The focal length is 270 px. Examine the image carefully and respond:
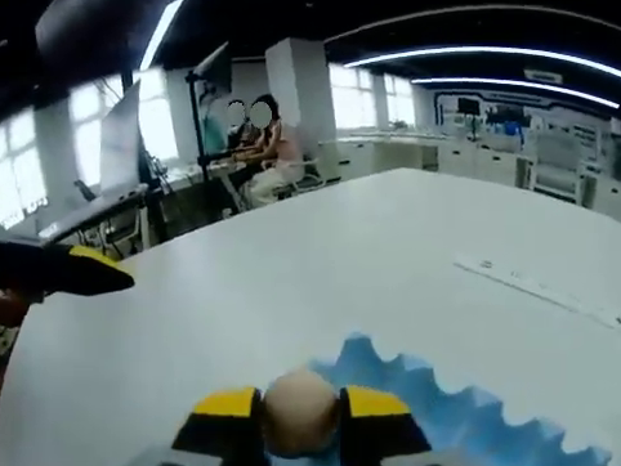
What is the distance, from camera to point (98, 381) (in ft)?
0.535

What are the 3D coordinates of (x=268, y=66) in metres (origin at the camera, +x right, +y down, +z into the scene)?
(-0.660, -2.819, 3.882)

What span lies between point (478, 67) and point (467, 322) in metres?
6.747

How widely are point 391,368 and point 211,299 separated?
0.214 metres

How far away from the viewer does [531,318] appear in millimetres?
187

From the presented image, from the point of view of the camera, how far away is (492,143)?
6.558 ft

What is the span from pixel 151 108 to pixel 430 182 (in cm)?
432.6

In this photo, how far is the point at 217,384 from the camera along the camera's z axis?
0.565ft

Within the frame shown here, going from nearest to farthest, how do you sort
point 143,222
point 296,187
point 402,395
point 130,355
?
point 402,395 < point 130,355 < point 143,222 < point 296,187

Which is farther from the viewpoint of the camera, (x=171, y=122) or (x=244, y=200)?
(x=171, y=122)

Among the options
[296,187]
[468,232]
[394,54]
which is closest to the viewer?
[468,232]

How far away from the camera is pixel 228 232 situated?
0.493 meters

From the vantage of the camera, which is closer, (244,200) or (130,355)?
(130,355)

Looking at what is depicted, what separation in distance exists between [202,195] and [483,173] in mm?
2328

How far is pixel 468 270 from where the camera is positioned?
28.2 centimetres

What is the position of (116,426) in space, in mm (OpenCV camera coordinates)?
(-146, 140, 123)

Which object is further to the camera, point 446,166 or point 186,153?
point 186,153

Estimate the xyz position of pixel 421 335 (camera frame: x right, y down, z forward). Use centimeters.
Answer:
(9.4, 8.3, 20.0)

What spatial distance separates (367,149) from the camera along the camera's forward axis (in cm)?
295.3

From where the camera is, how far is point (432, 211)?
0.489 meters

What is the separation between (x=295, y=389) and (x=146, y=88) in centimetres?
474.4

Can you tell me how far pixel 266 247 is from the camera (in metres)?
0.405

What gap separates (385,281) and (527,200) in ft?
1.895
